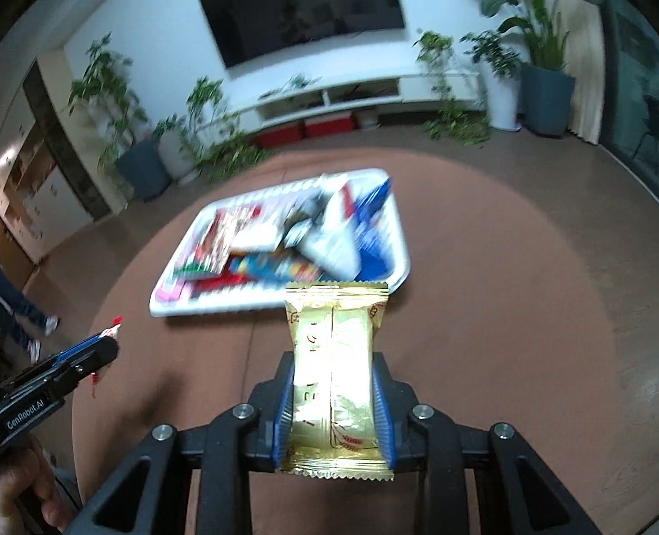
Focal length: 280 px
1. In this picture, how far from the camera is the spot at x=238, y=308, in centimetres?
around 25.3 centimetres
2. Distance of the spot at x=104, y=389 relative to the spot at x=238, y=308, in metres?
around 0.241 metres
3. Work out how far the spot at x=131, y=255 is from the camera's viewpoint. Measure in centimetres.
around 159.5 centimetres
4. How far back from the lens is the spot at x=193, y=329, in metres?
around 0.278 metres
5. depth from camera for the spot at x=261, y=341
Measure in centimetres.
around 24.7 centimetres
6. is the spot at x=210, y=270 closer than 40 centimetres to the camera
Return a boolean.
true
